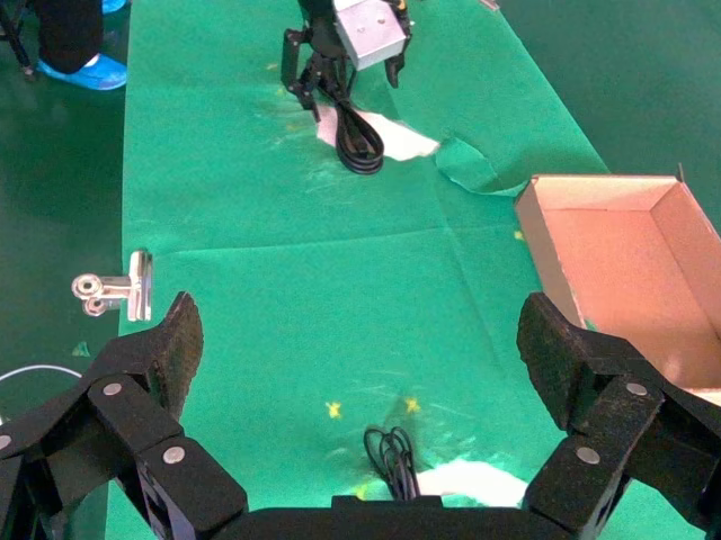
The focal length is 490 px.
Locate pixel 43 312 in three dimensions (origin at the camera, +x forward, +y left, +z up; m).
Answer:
(1.147, 0.780, -0.104)

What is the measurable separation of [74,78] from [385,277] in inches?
61.86

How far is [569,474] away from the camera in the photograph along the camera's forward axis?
79 millimetres

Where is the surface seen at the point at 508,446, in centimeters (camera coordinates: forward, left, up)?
(41.9, -12.3, -14.8)

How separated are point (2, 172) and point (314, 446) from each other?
4.788ft

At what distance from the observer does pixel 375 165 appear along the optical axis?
0.575 meters

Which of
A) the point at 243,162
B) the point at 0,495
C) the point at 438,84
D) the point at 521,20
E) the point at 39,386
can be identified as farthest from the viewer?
the point at 39,386

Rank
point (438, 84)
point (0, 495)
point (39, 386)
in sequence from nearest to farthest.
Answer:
point (0, 495), point (438, 84), point (39, 386)

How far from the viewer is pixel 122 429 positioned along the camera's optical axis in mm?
86

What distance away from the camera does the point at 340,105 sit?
0.610 m

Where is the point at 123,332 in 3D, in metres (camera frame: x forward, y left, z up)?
(0.419, 0.210, -0.055)

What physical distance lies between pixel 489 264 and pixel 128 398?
0.473 meters

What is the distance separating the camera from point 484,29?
81.8 centimetres

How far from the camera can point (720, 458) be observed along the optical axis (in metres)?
0.092

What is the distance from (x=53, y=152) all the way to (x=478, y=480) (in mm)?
1549

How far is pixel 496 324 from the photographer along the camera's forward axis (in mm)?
487

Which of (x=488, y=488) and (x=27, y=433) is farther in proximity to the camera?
(x=488, y=488)

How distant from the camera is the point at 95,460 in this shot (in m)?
0.094

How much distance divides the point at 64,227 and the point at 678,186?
1.369 metres

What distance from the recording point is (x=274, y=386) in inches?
16.13

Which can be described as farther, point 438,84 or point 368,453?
point 438,84

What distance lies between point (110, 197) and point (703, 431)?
4.991 ft
